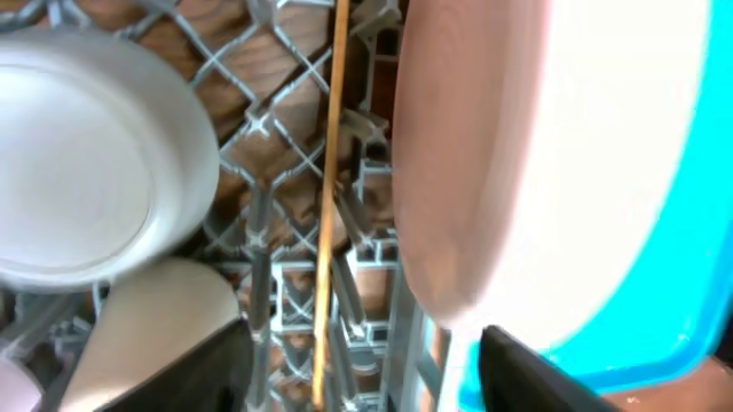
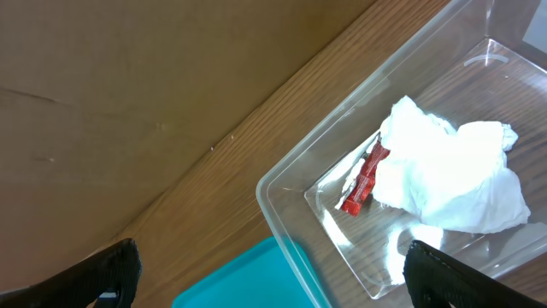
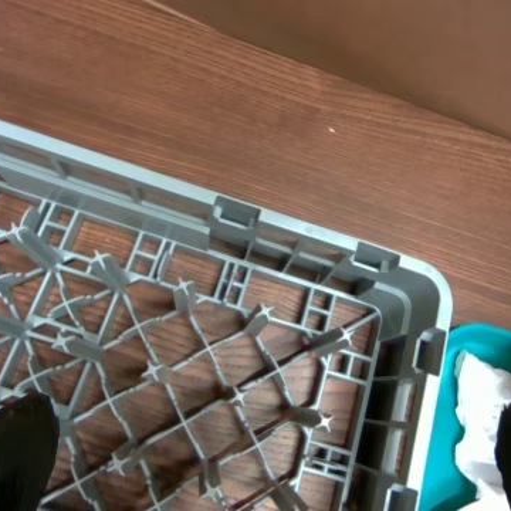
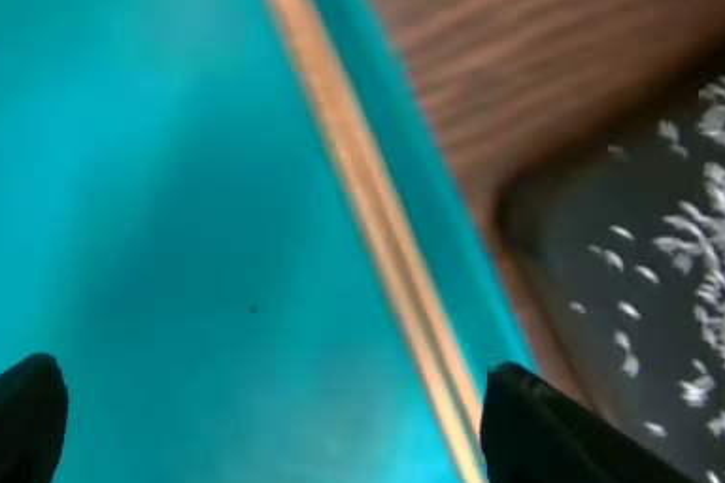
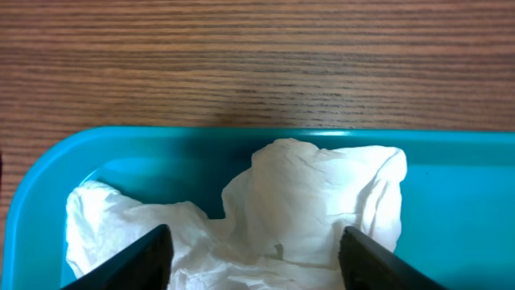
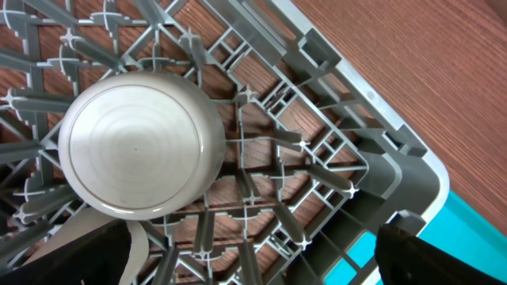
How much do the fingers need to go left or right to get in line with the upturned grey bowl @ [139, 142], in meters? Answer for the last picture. left by 0.073 m
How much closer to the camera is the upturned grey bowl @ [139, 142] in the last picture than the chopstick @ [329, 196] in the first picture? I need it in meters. 0.074 m
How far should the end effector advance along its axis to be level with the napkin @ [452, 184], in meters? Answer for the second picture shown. 0.159 m
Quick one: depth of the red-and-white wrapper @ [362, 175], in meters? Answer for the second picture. 0.324 m
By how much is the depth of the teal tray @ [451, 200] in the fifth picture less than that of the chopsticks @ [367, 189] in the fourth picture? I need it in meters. 0.086 m
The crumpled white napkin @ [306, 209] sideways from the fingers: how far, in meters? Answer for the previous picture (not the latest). right by 0.019 m
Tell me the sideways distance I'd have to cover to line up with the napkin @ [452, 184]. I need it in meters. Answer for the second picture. right by 0.175 m
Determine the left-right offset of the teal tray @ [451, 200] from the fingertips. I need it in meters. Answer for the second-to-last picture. right by 0.092 m
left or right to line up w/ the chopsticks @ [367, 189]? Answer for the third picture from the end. right
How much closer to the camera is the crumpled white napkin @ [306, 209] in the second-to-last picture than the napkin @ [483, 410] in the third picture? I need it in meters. 0.272 m
